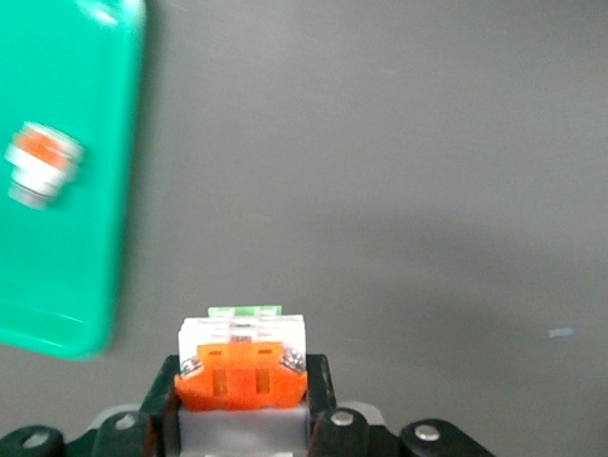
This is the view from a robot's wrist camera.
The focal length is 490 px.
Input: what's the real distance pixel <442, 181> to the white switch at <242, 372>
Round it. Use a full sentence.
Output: The direct distance between pixel <442, 181> and the white switch at <242, 372> works out to 29 centimetres.
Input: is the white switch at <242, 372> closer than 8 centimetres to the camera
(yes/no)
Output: No.
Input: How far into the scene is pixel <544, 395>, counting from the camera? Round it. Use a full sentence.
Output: Along the camera's viewing axis, pixel <544, 395> is 42 centimetres out.
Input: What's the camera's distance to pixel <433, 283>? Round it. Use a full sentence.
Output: In this image, the depth of pixel <433, 283> is roughly 41 centimetres.
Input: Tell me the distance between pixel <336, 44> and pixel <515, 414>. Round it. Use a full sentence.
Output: The segment joining pixel <336, 44> and pixel <515, 414> has a length of 34 centimetres.
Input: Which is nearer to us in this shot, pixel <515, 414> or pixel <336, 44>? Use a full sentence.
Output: Of pixel <515, 414> and pixel <336, 44>, the one in front from the camera's view is pixel <336, 44>.
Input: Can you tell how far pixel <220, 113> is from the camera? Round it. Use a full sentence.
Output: The z-distance from the camera to pixel <220, 113> is 38 centimetres.
